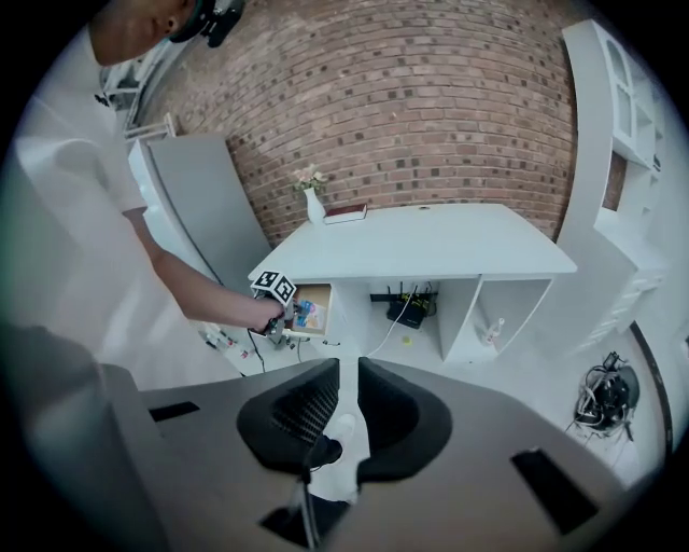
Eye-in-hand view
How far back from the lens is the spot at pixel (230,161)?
89.2 cm from the camera.

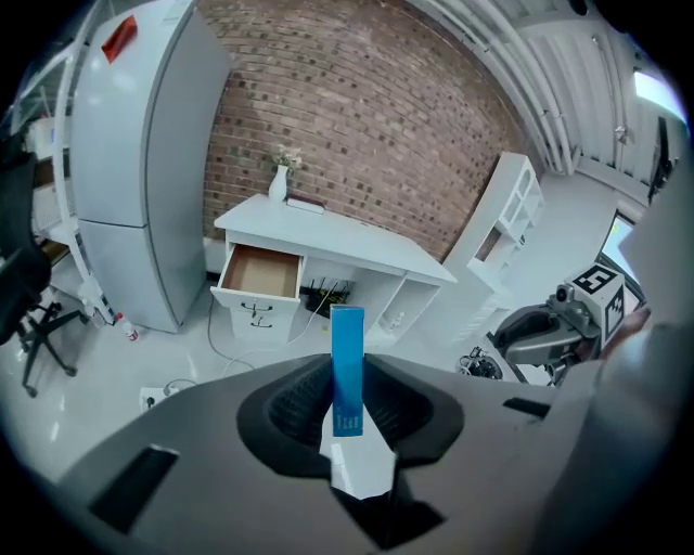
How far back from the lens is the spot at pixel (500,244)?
185.9 cm from the camera.

